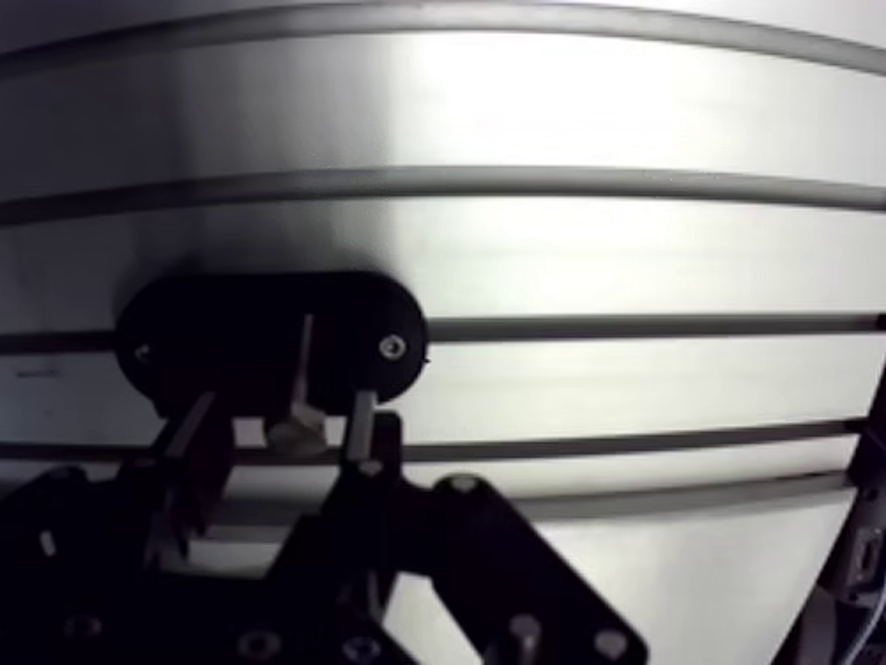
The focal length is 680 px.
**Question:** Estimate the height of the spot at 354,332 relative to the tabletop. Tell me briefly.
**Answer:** It's 1.6 centimeters up.

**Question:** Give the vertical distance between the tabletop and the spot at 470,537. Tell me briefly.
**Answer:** It's 11.3 centimeters up.

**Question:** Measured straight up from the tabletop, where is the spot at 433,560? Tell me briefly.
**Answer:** Its height is 10.9 centimeters.

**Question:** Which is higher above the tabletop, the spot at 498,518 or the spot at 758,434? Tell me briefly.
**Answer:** It's the spot at 498,518.

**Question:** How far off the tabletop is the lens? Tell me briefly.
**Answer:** It's 19.8 centimeters up.

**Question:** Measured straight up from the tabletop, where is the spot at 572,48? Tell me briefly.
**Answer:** Its height is 0.0 centimeters.

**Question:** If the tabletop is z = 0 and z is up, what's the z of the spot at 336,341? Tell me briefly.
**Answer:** Its height is 1.8 centimeters.

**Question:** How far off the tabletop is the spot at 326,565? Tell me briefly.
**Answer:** Its height is 12.5 centimeters.

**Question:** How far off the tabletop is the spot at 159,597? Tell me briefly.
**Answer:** Its height is 13.4 centimeters.

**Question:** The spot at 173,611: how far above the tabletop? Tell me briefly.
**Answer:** It's 13.7 centimeters up.

